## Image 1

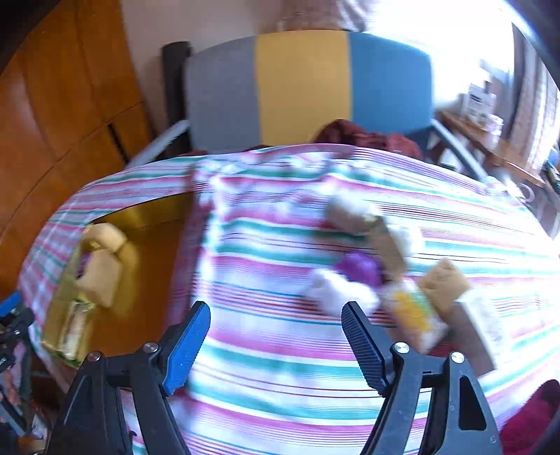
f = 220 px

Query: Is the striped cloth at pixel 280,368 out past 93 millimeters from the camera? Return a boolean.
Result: true
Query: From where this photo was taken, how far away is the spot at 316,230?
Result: approximately 298 millimeters
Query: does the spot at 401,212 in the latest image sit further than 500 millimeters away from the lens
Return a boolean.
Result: false
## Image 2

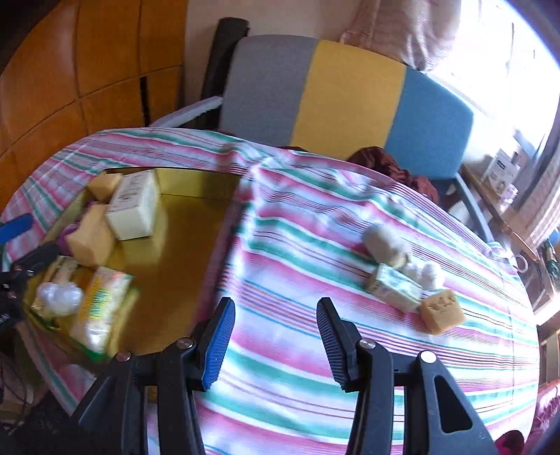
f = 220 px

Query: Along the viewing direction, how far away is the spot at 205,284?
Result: approximately 223 millimeters
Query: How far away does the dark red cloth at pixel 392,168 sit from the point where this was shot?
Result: approximately 525 millimeters
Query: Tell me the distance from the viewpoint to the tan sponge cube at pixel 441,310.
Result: approximately 215 millimeters
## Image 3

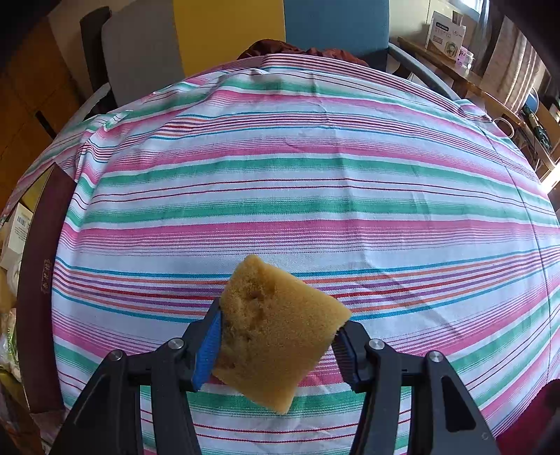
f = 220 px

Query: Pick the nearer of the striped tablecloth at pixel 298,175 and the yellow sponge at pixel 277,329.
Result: the yellow sponge
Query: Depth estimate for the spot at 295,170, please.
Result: approximately 169 millimeters
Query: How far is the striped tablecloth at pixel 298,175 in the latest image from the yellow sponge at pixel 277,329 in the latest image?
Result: approximately 121 millimeters
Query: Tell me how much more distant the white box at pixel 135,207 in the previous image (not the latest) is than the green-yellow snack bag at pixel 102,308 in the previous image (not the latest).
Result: approximately 66 millimeters
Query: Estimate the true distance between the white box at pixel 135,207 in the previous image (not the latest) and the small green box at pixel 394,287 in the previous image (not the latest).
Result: approximately 331 millimeters
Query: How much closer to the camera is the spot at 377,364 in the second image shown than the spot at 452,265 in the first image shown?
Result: 138 millimeters
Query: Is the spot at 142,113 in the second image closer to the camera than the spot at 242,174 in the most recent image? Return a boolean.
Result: false
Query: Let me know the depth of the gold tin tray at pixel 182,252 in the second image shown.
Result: approximately 249 millimeters
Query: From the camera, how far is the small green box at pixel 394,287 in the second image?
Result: approximately 228 millimeters
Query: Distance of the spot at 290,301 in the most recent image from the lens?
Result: approximately 97 millimeters
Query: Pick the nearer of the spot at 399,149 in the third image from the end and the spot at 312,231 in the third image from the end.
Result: the spot at 312,231 in the third image from the end
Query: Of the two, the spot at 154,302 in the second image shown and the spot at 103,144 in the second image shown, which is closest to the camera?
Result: the spot at 154,302 in the second image shown
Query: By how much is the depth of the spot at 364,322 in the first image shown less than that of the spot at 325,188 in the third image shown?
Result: 72 millimeters
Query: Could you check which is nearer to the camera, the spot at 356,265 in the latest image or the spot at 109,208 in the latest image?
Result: the spot at 356,265 in the latest image
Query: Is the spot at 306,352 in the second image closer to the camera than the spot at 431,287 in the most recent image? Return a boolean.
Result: false
